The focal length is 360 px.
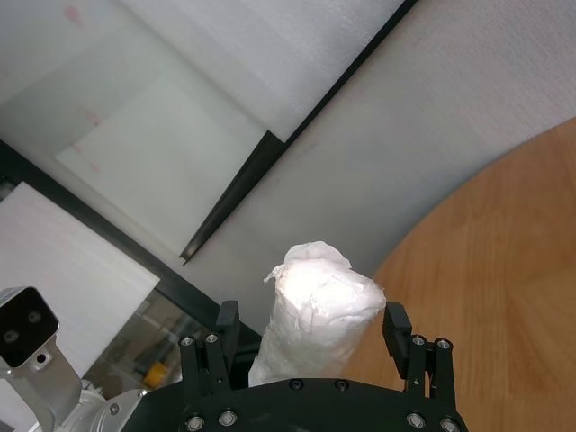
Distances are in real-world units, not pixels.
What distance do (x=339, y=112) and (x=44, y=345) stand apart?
0.525m

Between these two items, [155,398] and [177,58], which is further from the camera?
[177,58]

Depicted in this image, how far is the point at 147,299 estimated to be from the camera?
7.513 ft

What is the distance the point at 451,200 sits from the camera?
0.546 m

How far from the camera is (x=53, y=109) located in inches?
50.28

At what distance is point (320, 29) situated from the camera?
1.614ft

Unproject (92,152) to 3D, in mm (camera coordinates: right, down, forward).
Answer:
(-777, -260, 1399)

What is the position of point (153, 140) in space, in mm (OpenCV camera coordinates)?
(-403, -232, 1061)

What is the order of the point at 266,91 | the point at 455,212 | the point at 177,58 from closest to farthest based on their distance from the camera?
the point at 455,212 < the point at 266,91 < the point at 177,58

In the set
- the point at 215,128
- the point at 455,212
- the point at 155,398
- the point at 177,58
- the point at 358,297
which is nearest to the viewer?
the point at 358,297

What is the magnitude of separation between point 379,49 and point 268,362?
0.465 meters

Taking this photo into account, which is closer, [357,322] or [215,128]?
[357,322]

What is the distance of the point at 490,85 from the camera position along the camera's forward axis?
1.490 feet

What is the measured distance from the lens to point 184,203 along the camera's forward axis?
131.2 cm

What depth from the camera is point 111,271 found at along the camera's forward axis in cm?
208.9

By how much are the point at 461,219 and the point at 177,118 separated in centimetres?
70.8

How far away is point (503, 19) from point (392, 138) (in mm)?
230

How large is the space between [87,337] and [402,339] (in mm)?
2268

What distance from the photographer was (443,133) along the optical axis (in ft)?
1.777

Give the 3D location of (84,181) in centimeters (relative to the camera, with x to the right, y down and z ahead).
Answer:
(-102.2, -18.4, 176.8)

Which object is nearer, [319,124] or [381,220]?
[319,124]

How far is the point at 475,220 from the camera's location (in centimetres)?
46.0

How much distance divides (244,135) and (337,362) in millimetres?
704
